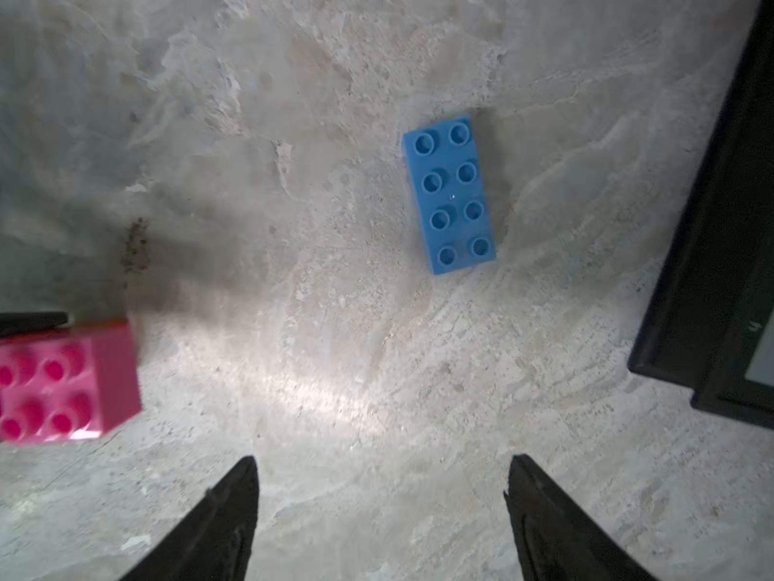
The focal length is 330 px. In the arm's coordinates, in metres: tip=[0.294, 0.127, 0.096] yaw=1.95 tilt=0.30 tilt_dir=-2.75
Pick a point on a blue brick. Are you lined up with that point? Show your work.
Blue brick: pixel (450, 193)
Where the gripper would land: (380, 356)
Offset right in the image ≈ 0.031 m
Offset up in the image ≈ 0.080 m
Image right, in the arm's axes = (cos(yaw), sin(yaw)) = (cos(1.95), sin(1.95)) = (-0.370, 0.929)
Image up, in the arm's axes = (-sin(yaw), cos(yaw)) = (-0.929, -0.370)
Move = offset right × image right + offset up × image up = 0.031 × (-0.370, 0.929) + 0.080 × (-0.929, -0.370) = (-0.086, -0.001) m
Target = tip + move = (0.294, 0.127) + (-0.086, -0.001) = (0.208, 0.126) m
Length of the move = √((-0.086)² + (-0.001)²) = 0.086 m
Lined up (within 0.02 m)? 0.086 ≥ 0.02, so no
